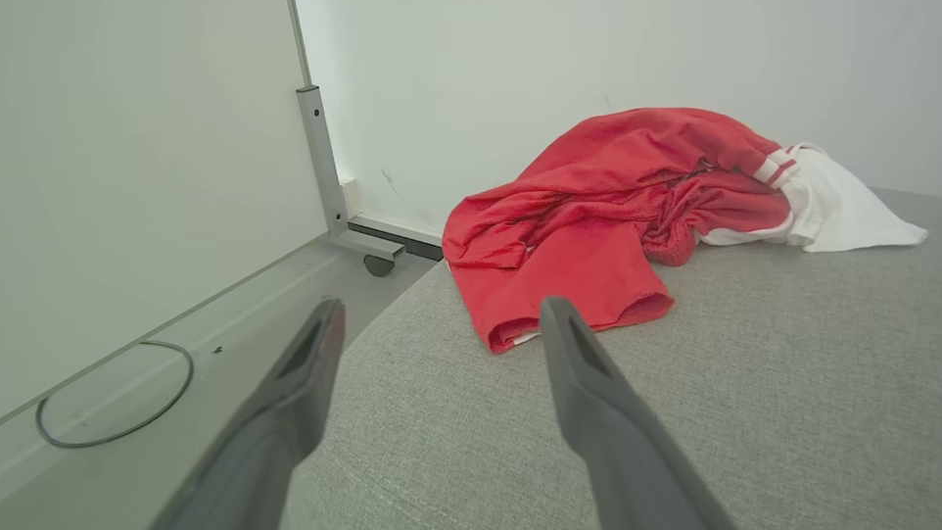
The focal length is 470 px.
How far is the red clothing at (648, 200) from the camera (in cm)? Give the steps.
Real size ≈ 22.8 cm
Endpoints: (472, 317), (753, 132)
Apparent size = √((753 − 472)² + (317 − 132)²) = 336 px
Distance from the camera = focal length × real size / apparent size = 470 × 22.8 / 336 = 31.9 cm
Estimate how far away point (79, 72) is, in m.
0.587
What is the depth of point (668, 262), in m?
0.335
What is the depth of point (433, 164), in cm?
92.5
